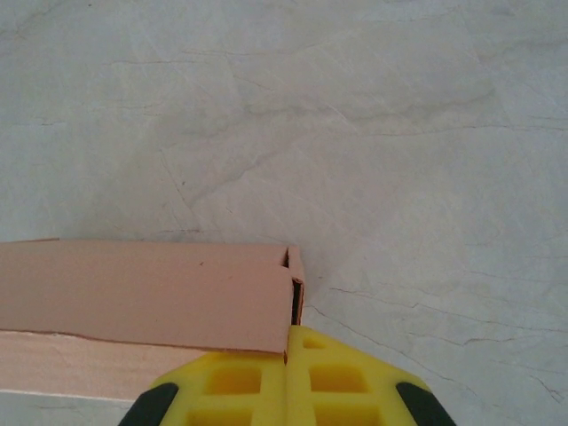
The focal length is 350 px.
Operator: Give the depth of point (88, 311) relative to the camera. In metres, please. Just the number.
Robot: 0.109
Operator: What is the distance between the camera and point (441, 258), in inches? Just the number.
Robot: 8.1
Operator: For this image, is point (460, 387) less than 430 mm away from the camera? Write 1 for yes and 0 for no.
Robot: 1
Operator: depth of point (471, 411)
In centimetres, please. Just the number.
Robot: 19.5
